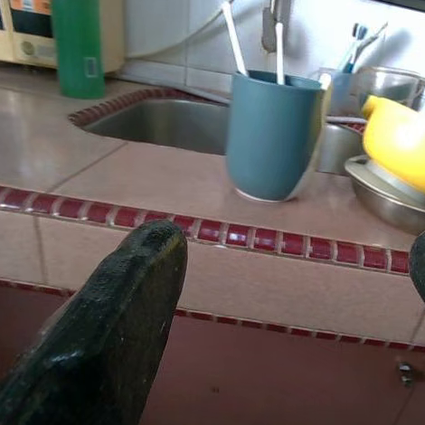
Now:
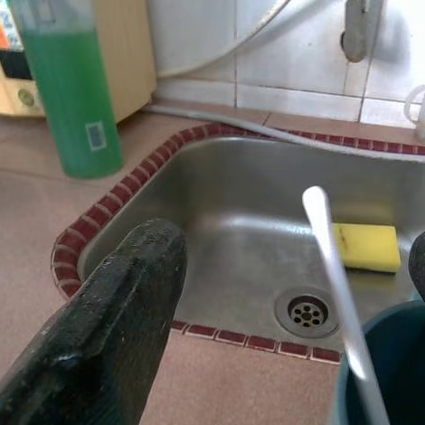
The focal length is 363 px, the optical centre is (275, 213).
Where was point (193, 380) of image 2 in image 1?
[165, 157]
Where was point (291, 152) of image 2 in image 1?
[226, 111]
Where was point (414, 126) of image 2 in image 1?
hidden
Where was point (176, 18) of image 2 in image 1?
[144, 14]
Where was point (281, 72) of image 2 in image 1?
[220, 60]
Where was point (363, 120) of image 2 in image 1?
hidden
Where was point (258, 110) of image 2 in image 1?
[202, 87]
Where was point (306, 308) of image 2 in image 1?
hidden
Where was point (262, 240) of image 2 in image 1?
hidden
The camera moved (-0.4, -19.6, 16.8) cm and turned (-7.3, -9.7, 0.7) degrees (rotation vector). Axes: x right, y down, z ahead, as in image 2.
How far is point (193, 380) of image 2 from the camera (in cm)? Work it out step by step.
Match in image 1: (165, 157)
Lens distortion: small
Without the rotation = (165, 157) rotated by (7.3, 9.7, -0.7) degrees = (226, 112)
Disparity in y = 112 - 380 = -268 px
Pixels from centre = 112 - 213 = -101 px
Depth = (focal length * move down - pixels from centre * move ahead) / disparity = (363 * (-19.6) - (-101) * 16.8) / (-268) = (-7114.8 - (-1696.8)) / (-268) = -5418 / (-268) = 20.2 cm
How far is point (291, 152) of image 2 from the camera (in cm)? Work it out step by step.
Match in image 1: (226, 111)
Lens distortion: small
Without the rotation = (226, 111) rotated by (7.3, 9.7, -0.7) degrees = (285, 60)
Disparity in y = 60 - 152 = -92 px
Pixels from centre = 60 - 213 = -153 px
Depth = (focal length * move down - pixels from centre * move ahead) / disparity = (363 * (-19.6) - (-153) * 16.8) / (-92) = (-7114.8 - (-2570.4)) / (-92) = -4544.4 / (-92) = 49.4 cm
